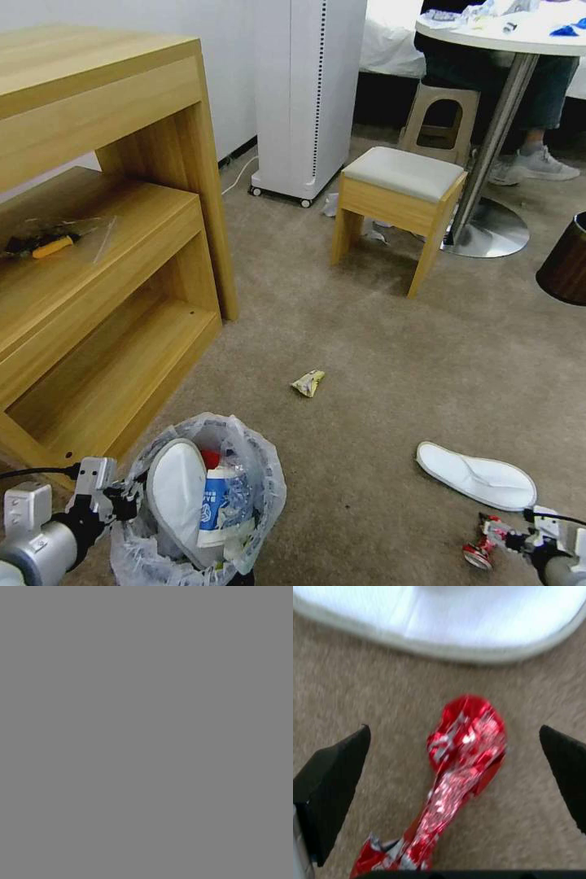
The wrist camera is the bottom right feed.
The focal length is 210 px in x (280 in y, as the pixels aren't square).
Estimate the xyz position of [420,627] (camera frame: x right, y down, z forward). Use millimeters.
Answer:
(-16, -67, 177)

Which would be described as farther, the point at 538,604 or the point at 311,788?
the point at 538,604

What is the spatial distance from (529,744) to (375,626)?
0.15 m

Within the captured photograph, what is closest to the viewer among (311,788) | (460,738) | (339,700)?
(311,788)

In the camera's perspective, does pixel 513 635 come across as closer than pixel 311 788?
No

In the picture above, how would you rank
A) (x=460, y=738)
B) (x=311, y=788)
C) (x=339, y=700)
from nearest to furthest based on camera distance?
1. (x=311, y=788)
2. (x=460, y=738)
3. (x=339, y=700)

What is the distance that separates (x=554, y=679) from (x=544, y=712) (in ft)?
0.07

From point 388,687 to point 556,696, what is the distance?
14.2 centimetres

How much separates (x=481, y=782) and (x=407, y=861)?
0.201 ft

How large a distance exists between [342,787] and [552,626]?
171 mm

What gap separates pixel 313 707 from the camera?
19.1 centimetres

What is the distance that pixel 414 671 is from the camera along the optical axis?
0.19 m

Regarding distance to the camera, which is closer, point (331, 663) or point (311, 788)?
point (311, 788)

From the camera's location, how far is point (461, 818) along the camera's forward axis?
16.3cm

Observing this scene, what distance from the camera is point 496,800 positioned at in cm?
16.3

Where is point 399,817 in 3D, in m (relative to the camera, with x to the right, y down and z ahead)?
(-0.032, 0.053, 0.169)

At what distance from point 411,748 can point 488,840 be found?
0.08 m

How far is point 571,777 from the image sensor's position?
0.10 meters

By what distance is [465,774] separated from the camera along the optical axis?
0.445 feet

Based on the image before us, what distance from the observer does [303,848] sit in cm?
6.8

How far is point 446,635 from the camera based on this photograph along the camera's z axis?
17.4 centimetres

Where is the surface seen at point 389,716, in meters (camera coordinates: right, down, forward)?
(-0.044, -0.010, 0.182)

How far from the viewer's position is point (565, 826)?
155 millimetres
